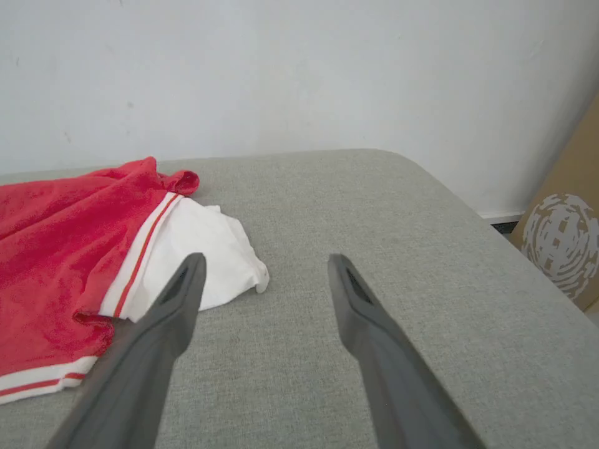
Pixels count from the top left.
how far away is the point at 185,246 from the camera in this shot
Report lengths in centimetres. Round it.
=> About 25 cm.
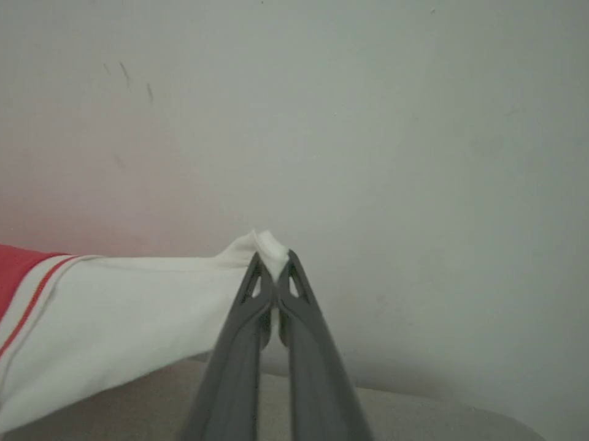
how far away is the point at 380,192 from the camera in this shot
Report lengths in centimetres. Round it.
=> About 27 cm.
